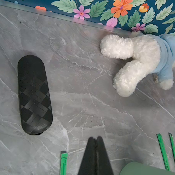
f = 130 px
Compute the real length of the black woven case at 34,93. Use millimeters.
Around 165mm long.
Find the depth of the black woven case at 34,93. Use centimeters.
The black woven case at 34,93 sits about 27.3cm away.
